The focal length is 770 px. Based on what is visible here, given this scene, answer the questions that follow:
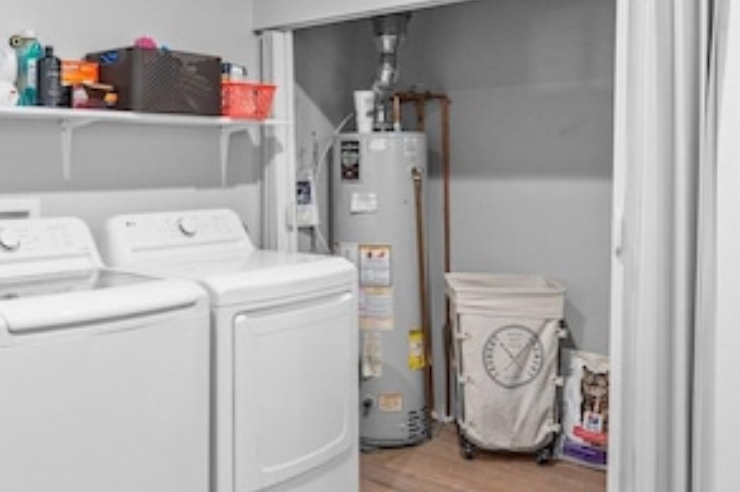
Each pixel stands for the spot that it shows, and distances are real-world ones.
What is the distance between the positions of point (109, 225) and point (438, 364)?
1952 millimetres

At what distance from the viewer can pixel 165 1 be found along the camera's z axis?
9.86 ft

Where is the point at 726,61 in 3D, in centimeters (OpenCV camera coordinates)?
(102, -55, 241)

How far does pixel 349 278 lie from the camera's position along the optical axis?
8.81 feet

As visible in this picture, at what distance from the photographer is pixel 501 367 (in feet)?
11.4

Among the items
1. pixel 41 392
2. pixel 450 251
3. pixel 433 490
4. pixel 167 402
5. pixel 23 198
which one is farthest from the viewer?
pixel 450 251

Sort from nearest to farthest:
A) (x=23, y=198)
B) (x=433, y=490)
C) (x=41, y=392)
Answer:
(x=41, y=392) → (x=23, y=198) → (x=433, y=490)

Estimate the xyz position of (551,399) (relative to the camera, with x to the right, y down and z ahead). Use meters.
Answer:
(0.74, 0.64, 3.50)

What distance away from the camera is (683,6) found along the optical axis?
242 centimetres

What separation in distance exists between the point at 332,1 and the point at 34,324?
201cm

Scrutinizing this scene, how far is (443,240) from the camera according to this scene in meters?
4.00

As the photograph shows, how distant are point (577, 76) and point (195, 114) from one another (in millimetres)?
1756

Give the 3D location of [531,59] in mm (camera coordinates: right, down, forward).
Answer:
(727, -880, 3686)

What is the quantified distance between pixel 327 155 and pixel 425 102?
57 centimetres

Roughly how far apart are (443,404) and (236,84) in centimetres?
195

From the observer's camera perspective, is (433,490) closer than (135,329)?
No

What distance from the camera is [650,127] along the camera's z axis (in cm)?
252

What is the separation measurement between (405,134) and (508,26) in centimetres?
73

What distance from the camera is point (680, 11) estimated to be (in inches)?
95.3

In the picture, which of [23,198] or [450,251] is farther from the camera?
[450,251]

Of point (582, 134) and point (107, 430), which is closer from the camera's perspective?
point (107, 430)

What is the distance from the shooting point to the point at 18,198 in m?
2.49

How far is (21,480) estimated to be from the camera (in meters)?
1.68
